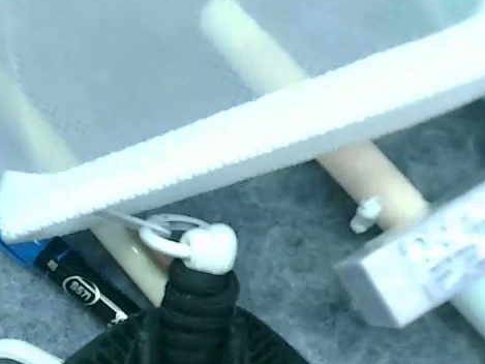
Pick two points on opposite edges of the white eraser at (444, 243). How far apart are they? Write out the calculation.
Actual size ~ 1.6 cm
Opposite edges: (428, 215), (468, 285)
Apparent size = sqrt((468 - 428)**2 + (285 - 215)**2) = 81 px
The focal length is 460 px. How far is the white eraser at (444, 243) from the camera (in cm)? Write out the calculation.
Depth = focal length * actual size / apparent size = 460 * 1.6 / 81 = 9.1 cm
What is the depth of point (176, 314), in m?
0.116
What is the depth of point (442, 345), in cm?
12.5
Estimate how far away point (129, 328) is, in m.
0.116
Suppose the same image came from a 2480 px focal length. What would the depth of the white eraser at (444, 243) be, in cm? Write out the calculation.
Depth = focal length * actual size / apparent size = 2480 * 1.6 / 81 = 49.0 cm
